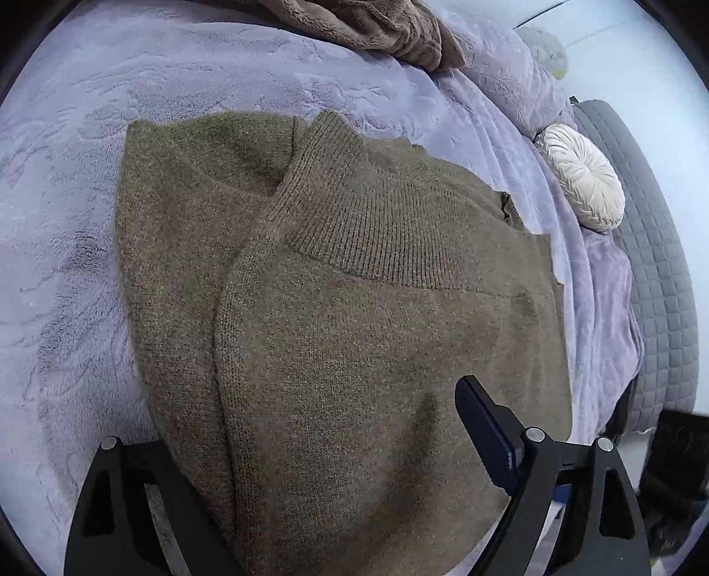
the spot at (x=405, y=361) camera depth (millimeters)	124
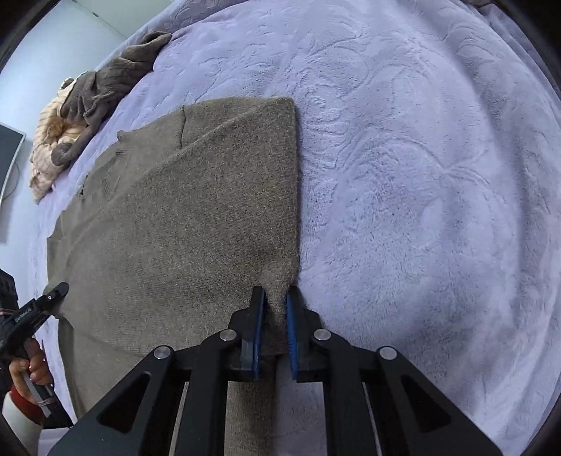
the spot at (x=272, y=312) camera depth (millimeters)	98
